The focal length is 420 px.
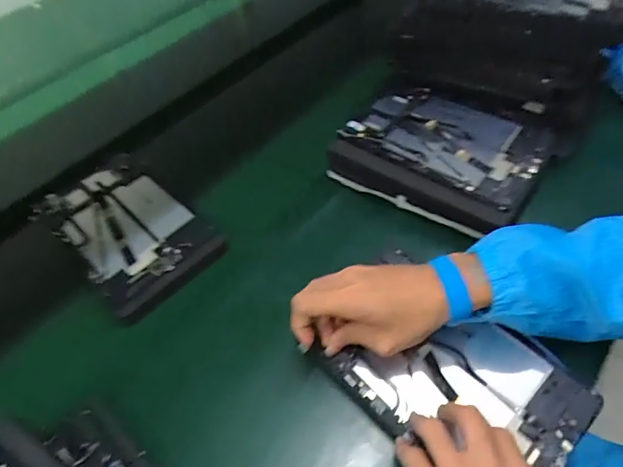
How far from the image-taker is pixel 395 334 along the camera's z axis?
36.7 centimetres

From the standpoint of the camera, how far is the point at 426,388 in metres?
0.410

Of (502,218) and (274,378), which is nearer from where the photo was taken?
(274,378)

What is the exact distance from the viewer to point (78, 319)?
1.547 feet

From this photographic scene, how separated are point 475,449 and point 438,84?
475 mm

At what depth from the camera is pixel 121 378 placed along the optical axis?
42.2cm

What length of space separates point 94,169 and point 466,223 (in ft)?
1.750

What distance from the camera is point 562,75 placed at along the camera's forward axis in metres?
0.519

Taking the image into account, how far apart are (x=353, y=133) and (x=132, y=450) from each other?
437 millimetres

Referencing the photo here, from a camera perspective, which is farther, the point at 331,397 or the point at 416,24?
the point at 416,24

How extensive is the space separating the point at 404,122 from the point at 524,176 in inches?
6.56

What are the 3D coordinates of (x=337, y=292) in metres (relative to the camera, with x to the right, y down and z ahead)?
(0.023, 0.052, 0.368)

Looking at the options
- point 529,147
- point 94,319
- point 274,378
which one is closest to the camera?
point 274,378

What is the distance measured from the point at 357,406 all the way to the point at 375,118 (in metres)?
0.370

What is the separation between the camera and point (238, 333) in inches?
17.90

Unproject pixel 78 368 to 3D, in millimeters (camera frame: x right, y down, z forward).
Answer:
(-238, 137, 426)

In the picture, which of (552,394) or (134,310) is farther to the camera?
(134,310)

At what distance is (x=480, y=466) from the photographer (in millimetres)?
286

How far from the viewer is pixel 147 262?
0.512 metres

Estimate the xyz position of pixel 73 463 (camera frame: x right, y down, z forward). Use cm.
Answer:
(-20.8, 20.1, 36.6)

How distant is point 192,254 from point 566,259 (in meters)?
0.392

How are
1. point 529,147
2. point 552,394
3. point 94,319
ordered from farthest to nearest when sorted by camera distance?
point 529,147 → point 94,319 → point 552,394

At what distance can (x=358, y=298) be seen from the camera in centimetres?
36.4
